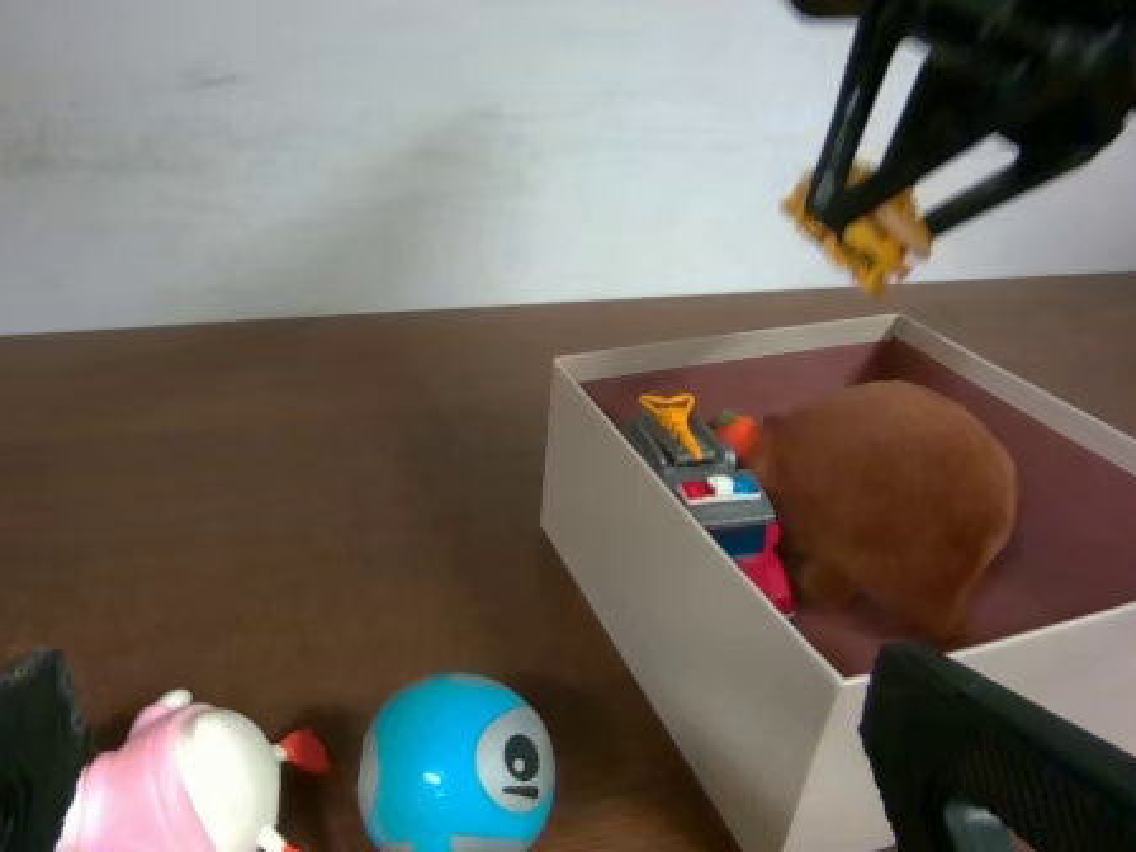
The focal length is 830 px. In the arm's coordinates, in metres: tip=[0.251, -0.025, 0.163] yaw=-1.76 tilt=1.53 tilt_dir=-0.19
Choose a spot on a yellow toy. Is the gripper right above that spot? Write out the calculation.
Yellow toy: at (855, 229)
Going straight down, the gripper lands: below the image
Error right in the image: about 0.135 m
Error up in the image: about 0.222 m
Image right, in the arm's axes = (cos(yaw), sin(yaw)) = (cos(-1.76), sin(-1.76)) = (-0.188, -0.982)
Image up, in the arm's axes = (-sin(yaw), cos(yaw)) = (0.982, -0.188)
Move = error right * image right + error up * image up = 0.135 * (-0.188, -0.982) + 0.222 * (0.982, -0.188) = (0.193, -0.174) m
Target = tip + move = (0.251, -0.025) + (0.193, -0.174) = (0.444, -0.199) m
Length of the move = sqrt(0.193^2 + (-0.174)^2) = 0.260 m
Lined up (within 0.02 m)? 0.260 >= 0.02, so no
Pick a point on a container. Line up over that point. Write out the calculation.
Container: at (668, 571)
Going straight down, the gripper lands: below the image
Error right in the image: about 0.068 m
Error up in the image: about 0.156 m
Image right, in the arm's axes = (cos(yaw), sin(yaw)) = (cos(-1.76), sin(-1.76)) = (-0.188, -0.982)
Image up, in the arm's axes = (-sin(yaw), cos(yaw)) = (0.982, -0.188)
Move = error right * image right + error up * image up = 0.068 * (-0.188, -0.982) + 0.156 * (0.982, -0.188) = (0.140, -0.096) m
Target = tip + move = (0.251, -0.025) + (0.140, -0.096) = (0.391, -0.121) m
Length of the move = sqrt(0.140^2 + (-0.096)^2) = 0.170 m
Lined up already (within 0.02 m)? 0.170 >= 0.02, so no
